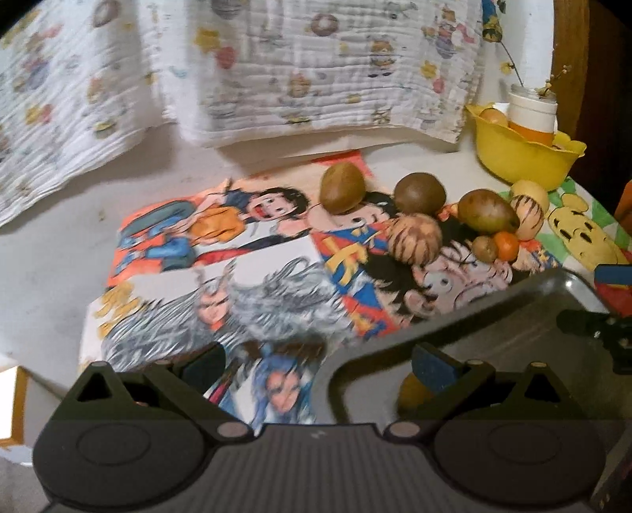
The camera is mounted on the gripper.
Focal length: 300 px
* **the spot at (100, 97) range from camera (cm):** 21.4
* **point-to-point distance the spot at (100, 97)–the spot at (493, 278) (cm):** 46.8
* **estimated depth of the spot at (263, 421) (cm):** 17.4
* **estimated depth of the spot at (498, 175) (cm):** 38.1
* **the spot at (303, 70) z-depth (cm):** 29.0
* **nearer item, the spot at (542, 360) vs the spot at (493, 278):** spot at (542, 360)
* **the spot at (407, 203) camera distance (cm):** 31.1
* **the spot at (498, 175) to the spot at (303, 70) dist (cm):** 32.7
